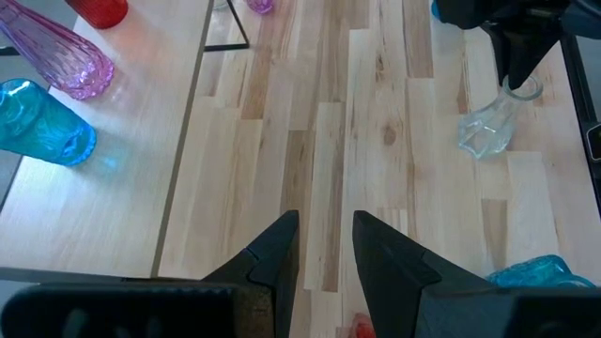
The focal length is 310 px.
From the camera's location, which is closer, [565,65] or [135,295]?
[135,295]

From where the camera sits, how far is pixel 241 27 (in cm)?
51.6

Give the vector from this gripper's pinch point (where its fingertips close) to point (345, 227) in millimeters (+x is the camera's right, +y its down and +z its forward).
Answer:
(48, 57, 306)

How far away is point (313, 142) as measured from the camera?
0.466m

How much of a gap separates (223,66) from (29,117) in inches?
12.50

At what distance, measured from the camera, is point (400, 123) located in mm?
453

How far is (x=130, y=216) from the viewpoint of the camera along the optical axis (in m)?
0.308

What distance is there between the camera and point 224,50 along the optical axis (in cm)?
55.3

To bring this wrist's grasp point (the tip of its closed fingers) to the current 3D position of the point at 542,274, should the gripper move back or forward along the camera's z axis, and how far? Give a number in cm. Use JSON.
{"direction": "forward", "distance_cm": 16.5}

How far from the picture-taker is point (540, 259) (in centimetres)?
28.7

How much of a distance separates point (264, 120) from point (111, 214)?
258mm

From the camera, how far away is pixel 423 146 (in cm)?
43.6

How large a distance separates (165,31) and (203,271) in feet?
1.067

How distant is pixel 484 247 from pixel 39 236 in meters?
0.510

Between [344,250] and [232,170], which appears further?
[232,170]

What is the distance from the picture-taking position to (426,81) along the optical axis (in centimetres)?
47.0

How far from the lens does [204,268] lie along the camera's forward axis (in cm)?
42.7

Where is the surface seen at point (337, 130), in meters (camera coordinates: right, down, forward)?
(0.054, -0.062, 0.465)

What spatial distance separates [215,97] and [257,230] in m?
0.245

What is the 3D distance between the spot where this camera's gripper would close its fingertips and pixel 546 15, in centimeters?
28.2

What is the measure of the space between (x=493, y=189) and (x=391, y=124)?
163 mm

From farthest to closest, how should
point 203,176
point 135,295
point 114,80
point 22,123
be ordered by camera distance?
point 203,176
point 114,80
point 22,123
point 135,295

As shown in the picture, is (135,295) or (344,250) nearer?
(135,295)

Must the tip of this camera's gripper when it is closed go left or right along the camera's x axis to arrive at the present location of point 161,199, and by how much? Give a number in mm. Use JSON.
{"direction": "left", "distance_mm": 154}

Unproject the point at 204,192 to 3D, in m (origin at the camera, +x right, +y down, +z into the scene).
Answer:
(-0.150, 0.032, 0.465)

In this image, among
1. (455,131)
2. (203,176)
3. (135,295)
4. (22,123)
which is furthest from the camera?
(203,176)

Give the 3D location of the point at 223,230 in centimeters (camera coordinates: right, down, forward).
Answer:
(-11.5, 8.5, 44.1)
